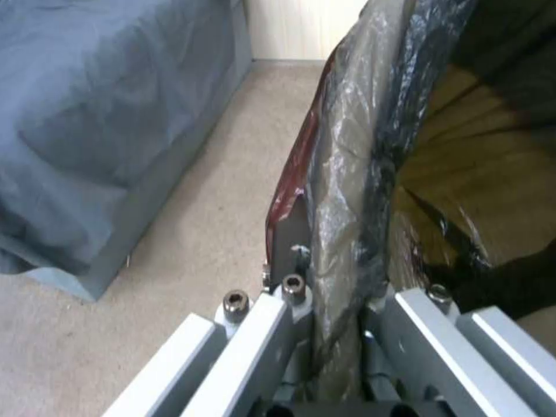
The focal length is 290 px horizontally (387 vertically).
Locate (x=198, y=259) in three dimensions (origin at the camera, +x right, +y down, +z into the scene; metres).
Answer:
(-0.158, 0.076, 0.573)

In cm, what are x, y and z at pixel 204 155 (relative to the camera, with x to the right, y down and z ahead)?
(-19.3, -10.5, 76.4)

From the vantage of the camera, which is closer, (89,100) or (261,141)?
(89,100)

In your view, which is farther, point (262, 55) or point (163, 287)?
point (262, 55)

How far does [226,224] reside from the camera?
2.005 feet

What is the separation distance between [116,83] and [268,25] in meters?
0.596

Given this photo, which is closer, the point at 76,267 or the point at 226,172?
the point at 76,267

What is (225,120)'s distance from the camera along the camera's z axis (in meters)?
0.841

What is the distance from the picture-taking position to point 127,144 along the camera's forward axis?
49.7 centimetres

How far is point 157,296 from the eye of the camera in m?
0.537

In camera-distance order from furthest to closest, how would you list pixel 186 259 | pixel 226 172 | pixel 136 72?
pixel 226 172, pixel 186 259, pixel 136 72

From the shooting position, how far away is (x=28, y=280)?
0.610 m

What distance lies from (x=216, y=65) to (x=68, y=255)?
1.574 ft

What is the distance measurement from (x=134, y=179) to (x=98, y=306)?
200 millimetres

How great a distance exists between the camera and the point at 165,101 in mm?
570

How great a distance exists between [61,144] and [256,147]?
42.9 cm

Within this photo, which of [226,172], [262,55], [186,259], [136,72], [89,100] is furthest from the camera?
[262,55]

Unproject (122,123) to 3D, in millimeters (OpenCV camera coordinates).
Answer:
(-263, -108, 487)

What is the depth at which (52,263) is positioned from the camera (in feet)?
1.365

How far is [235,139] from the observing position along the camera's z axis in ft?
2.555

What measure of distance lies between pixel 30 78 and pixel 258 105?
1.775ft

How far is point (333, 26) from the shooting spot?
0.868m

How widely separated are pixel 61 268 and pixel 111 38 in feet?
0.966
